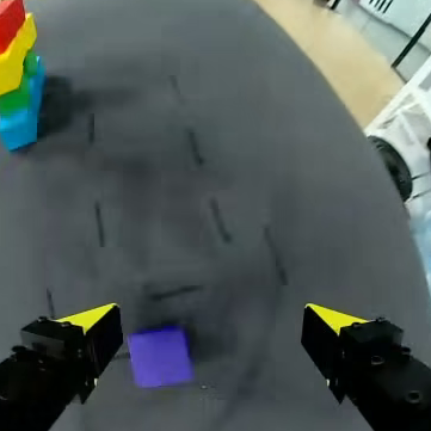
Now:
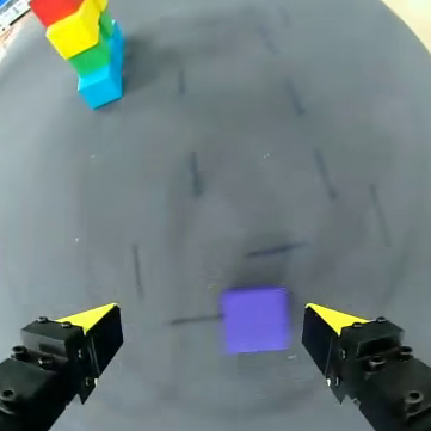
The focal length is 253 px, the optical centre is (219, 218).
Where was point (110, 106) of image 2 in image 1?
[26, 150]
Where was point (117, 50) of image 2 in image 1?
[37, 90]
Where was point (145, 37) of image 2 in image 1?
[65, 74]
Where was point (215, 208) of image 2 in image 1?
[118, 255]
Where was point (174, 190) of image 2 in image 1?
[81, 238]
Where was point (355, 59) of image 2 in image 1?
[259, 104]
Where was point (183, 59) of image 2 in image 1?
[96, 104]
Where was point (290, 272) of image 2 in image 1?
[191, 312]
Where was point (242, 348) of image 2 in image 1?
[153, 382]
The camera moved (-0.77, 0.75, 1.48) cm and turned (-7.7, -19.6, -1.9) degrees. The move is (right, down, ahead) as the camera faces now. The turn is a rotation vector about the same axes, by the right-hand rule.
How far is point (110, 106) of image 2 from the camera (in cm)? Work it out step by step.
Match in image 1: (26, 150)
Lens distortion: too large to triangulate
Depth ≈ 19.0 cm
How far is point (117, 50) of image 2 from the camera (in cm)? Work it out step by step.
Match in image 1: (37, 90)
Lens distortion: too large to triangulate
Depth ≈ 18.8 cm
